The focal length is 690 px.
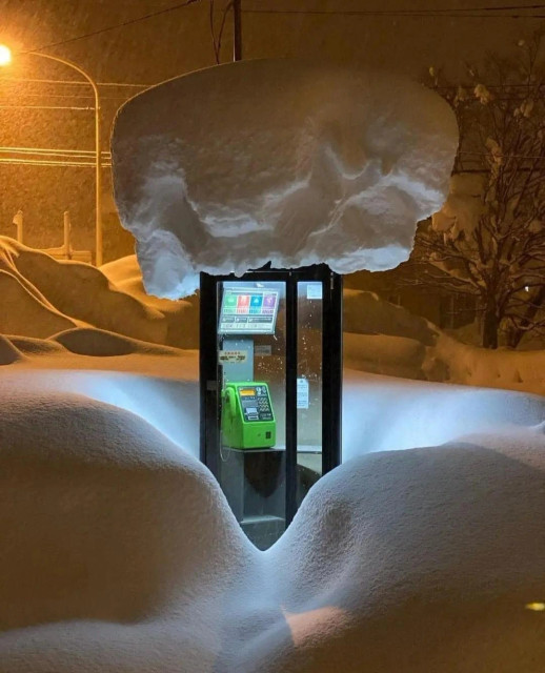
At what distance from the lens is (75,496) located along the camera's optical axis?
4.27 m

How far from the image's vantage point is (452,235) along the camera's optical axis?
17953 millimetres

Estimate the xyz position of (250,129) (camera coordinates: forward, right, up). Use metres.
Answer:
(5.10, -0.16, 1.52)

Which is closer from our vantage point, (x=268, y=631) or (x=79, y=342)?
(x=268, y=631)

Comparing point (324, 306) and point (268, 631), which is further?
point (324, 306)

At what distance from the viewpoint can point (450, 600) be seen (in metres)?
3.27

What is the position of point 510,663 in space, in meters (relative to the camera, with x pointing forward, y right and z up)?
(2.95, 1.01, -1.39)

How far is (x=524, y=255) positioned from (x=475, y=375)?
3.84 m

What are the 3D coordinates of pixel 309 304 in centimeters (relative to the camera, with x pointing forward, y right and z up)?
(606, 33, 28)

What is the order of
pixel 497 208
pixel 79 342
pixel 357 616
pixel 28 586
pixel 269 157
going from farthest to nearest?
pixel 497 208
pixel 79 342
pixel 269 157
pixel 28 586
pixel 357 616

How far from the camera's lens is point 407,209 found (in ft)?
20.3

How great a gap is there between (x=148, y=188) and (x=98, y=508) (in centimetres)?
260

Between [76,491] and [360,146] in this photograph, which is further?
[360,146]

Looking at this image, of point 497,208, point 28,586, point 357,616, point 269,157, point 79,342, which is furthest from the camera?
point 497,208

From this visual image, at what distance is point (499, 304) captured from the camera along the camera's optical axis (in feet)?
60.8

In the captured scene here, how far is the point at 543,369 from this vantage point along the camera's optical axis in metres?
15.3

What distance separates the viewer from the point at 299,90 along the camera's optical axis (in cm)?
514

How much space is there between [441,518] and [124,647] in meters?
1.85

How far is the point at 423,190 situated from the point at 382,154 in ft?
1.81

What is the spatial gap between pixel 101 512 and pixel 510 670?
2.46 meters

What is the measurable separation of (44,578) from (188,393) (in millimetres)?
4060

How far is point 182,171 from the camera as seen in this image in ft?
17.4

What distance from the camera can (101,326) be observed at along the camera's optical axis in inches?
578
